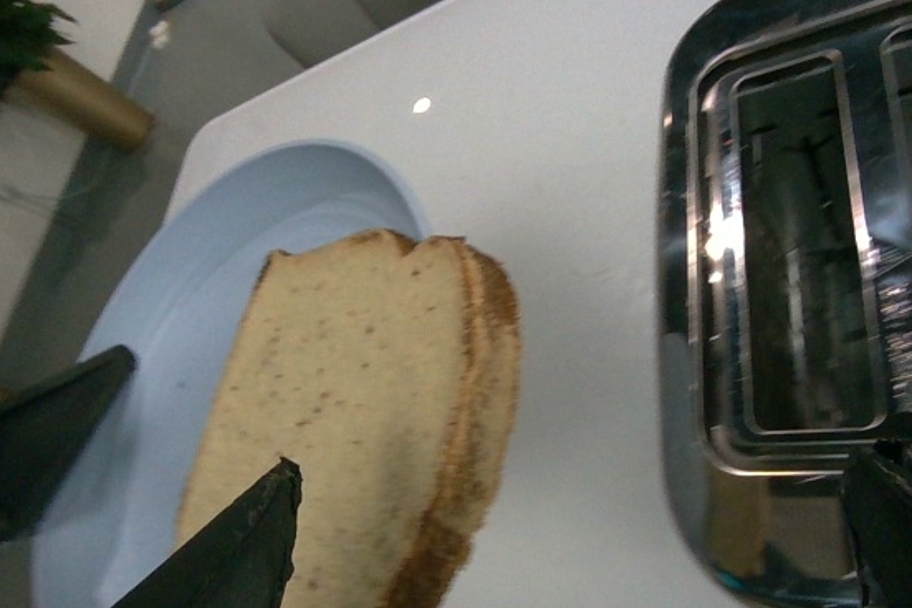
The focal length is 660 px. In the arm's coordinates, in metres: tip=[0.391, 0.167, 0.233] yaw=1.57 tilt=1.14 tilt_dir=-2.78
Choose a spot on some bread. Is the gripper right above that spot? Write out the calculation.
Bread: at (369, 413)
Spot straight below the gripper: (775, 568)
Error right in the picture ≈ -0.062 m
Error up in the picture ≈ 0.028 m
Picture right, in the arm's axes = (cos(yaw), sin(yaw)) = (cos(1.57), sin(1.57)) = (0.001, 1.000)
Picture up, in the arm's axes = (-sin(yaw), cos(yaw)) = (-1.000, 0.001)
Move = error right × picture right + error up × picture up = -0.062 × (0.001, 1.000) + 0.028 × (-1.000, 0.001) = (-0.028, -0.062) m
Target = tip + move = (0.391, 0.167) + (-0.028, -0.062) = (0.363, 0.105) m
Distance to move = √((-0.028)² + (-0.062)²) = 0.068 m
Lined up (within 0.02 m)? 0.068 ≥ 0.02, so no
